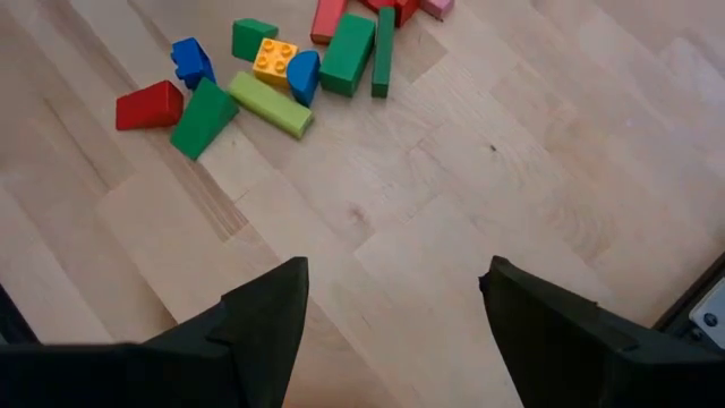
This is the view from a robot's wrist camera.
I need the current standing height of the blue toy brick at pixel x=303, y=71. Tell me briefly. I'd say 2.8 cm.
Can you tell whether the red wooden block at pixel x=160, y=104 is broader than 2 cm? yes
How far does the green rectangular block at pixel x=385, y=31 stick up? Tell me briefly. I'd say 2.3 cm.
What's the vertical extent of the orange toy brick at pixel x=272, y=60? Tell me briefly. It stands 2.4 cm high.
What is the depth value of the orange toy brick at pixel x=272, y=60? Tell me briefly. About 31.2 cm.
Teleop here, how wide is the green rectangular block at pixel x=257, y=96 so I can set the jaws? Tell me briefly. My estimate is 2.5 cm.
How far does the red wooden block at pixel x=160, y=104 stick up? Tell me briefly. Its top is 2.3 cm up.
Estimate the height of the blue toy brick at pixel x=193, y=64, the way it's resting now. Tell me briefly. I'd say 2.7 cm.
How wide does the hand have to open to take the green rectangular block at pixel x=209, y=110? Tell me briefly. 3.3 cm wide.
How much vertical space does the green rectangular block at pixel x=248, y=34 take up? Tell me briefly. It's 2.0 cm tall.
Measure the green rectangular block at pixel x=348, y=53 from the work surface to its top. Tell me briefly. I'd say 2.9 cm.
